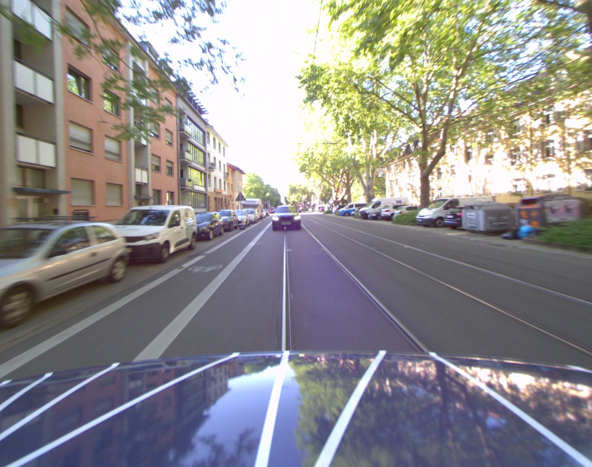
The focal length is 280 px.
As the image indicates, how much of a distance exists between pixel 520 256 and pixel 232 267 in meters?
8.80

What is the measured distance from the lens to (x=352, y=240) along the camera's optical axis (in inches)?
538

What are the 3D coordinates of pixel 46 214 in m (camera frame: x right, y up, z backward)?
(-11.27, 0.88, -12.42)

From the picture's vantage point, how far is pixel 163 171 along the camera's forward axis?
24131mm

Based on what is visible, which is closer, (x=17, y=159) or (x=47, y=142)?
(x=17, y=159)

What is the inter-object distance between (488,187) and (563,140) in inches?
369

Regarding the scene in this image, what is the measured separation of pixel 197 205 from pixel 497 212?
29773 millimetres

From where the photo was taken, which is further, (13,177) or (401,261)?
(13,177)

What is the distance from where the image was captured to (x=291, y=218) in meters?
19.9

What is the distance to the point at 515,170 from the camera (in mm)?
28168

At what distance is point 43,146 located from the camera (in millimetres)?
11703

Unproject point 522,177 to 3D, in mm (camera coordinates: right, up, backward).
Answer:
(21549, 5500, -27554)

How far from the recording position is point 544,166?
82.5 ft

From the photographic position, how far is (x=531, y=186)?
87.0 feet

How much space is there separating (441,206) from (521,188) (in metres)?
18.6

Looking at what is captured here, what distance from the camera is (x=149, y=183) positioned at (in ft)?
69.4

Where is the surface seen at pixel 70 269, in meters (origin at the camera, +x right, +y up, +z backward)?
(-4.00, -0.63, -4.96)

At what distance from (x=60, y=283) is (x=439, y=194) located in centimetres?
4570

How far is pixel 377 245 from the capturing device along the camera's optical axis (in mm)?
11691

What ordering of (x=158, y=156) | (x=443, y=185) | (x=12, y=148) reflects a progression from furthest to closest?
(x=443, y=185)
(x=158, y=156)
(x=12, y=148)

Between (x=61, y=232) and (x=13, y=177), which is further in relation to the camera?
(x=13, y=177)

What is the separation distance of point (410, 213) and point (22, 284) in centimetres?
2287

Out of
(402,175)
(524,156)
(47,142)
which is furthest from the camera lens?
(402,175)
